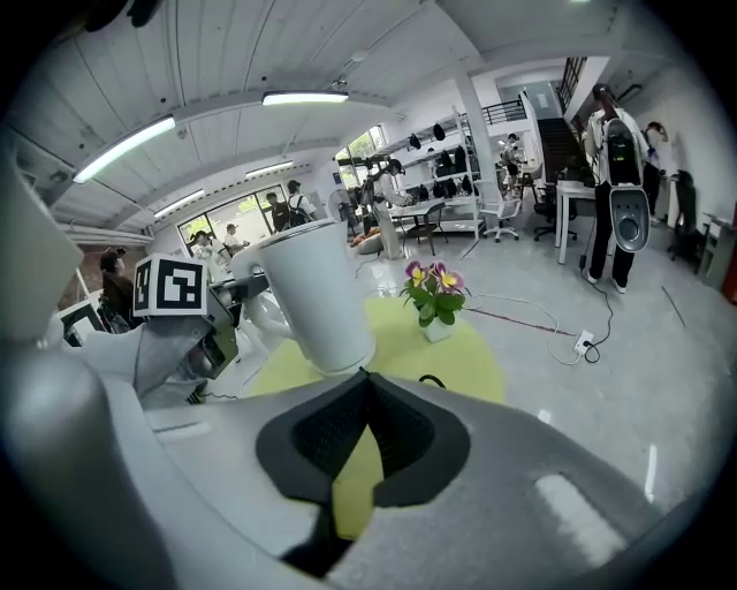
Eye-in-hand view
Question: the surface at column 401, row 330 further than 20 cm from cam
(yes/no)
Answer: yes

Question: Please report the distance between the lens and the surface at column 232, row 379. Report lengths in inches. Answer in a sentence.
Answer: The distance between the lens and the surface at column 232, row 379 is 49.3 in.

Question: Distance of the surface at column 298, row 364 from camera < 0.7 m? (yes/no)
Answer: yes

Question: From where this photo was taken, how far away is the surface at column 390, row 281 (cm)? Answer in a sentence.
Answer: In this image, the depth of the surface at column 390, row 281 is roughly 201.7 cm.

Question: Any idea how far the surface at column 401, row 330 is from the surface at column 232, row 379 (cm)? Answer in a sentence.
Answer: The estimated distance from the surface at column 232, row 379 to the surface at column 401, row 330 is 176.5 cm.

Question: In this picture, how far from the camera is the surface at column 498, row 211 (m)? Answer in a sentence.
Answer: The depth of the surface at column 498, row 211 is 1.860 m.

